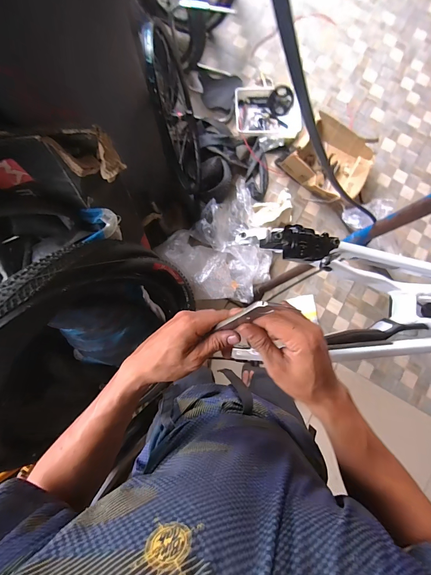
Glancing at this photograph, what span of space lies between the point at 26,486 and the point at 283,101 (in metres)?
1.769

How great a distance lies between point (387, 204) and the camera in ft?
3.662

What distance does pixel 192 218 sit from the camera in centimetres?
133.0

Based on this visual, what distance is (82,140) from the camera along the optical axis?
1.932 feet

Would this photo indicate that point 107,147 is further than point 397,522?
Yes

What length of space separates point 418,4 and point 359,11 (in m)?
0.345

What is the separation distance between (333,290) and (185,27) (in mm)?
1447

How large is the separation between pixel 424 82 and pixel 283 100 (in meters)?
0.843

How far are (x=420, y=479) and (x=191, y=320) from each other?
1.581 m

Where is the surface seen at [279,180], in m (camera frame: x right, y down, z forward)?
(0.337, -0.564, 1.524)

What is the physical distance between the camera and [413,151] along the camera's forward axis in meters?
1.560

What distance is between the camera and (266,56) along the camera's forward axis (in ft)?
5.223

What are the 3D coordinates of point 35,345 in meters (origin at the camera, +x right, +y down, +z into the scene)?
(-0.625, 0.201, 1.004)

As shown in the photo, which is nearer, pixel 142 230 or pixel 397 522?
pixel 397 522

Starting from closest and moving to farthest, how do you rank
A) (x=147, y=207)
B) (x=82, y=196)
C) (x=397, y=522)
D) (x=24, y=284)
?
(x=397, y=522)
(x=24, y=284)
(x=82, y=196)
(x=147, y=207)

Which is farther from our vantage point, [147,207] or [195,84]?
[195,84]

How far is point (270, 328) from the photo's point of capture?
0.318m

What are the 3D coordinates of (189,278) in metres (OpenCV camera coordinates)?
(-0.115, -0.041, 1.277)

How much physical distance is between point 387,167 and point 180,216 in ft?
3.703

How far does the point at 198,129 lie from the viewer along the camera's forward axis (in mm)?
1396

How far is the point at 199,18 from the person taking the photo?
4.282 ft

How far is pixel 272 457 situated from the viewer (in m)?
0.335

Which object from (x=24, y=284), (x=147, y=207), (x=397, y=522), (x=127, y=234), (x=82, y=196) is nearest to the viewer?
(x=397, y=522)
